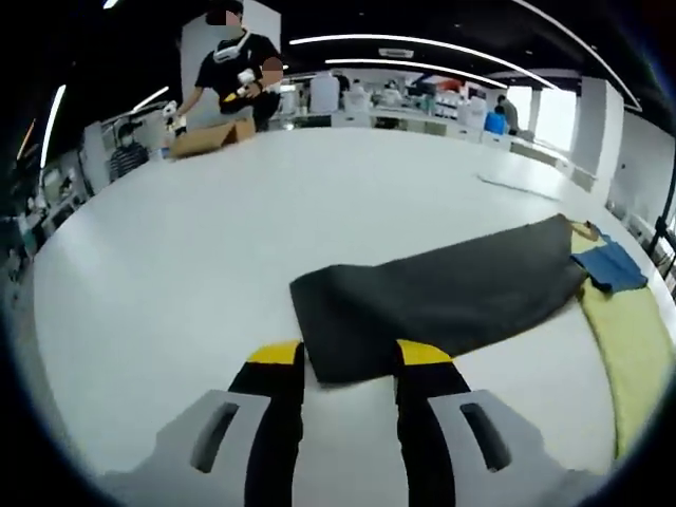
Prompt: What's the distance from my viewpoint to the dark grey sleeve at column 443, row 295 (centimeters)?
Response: Approximately 16.0 centimeters.

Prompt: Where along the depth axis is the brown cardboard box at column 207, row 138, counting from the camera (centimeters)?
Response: Approximately 69.1 centimeters.

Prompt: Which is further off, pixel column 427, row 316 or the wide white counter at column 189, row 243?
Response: The wide white counter at column 189, row 243.

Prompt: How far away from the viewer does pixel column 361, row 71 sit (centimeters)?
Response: Approximately 449.7 centimeters.

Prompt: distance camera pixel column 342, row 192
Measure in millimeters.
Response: Approximately 322 millimeters.

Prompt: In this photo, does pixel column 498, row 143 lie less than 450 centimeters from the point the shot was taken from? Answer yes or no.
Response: Yes.

